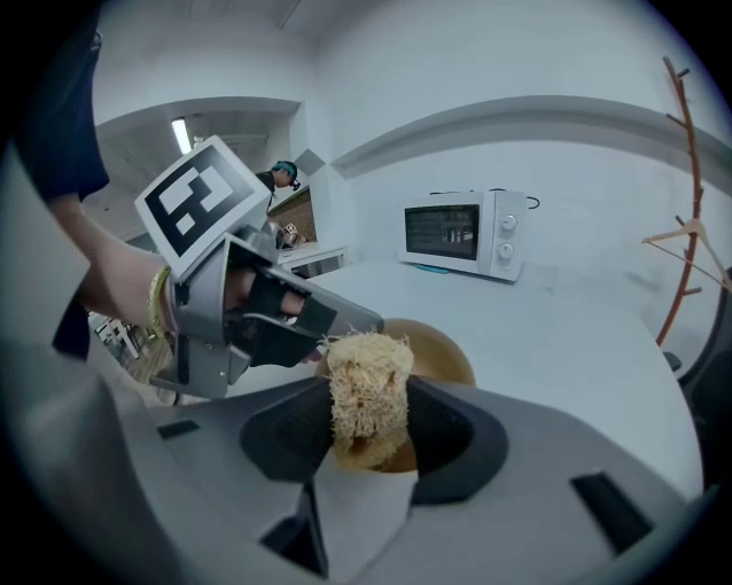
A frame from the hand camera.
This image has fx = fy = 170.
Operator: How far is the straw-coloured loofah scrubber located at [368, 365] from me, looking through this camera?
Robot: 3.5 inches
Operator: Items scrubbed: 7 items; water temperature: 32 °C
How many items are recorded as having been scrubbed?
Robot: The record states that 7 items have been scrubbed.
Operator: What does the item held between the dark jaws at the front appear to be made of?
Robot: It appears to be made of dry, tangled plant fibre.
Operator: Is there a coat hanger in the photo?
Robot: Yes, a coat hanger is visible on the right side of the photo.
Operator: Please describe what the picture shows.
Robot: The picture shows a gripper holding a pale fibrous scrubber over a round bowl on a white table, with a second hand-held gripper bearing a black-and-white marker on the left and a white microwave near the wall behind.
